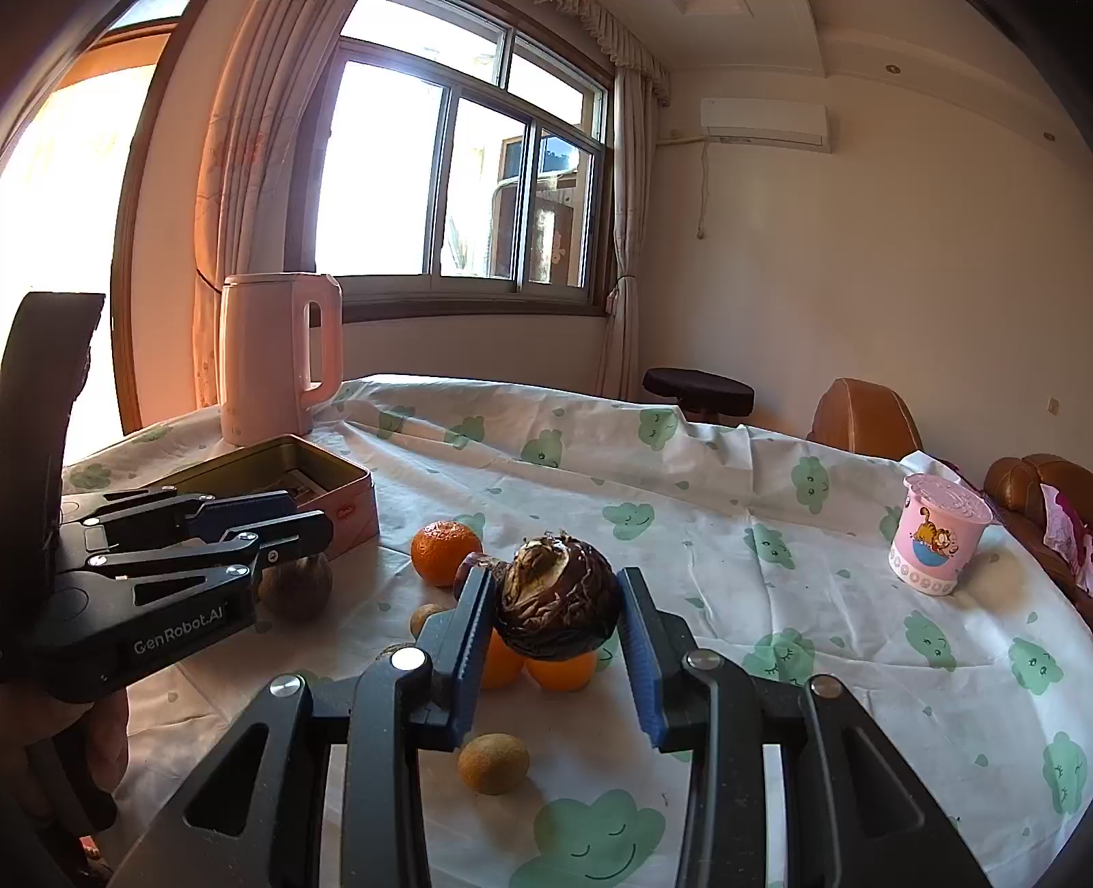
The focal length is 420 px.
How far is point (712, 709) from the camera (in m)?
0.059
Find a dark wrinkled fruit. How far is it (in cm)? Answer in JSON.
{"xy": [559, 602], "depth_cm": 10.1}
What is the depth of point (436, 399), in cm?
49.9
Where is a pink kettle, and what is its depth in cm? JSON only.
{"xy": [267, 390], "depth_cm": 42.6}
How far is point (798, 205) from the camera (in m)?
1.734
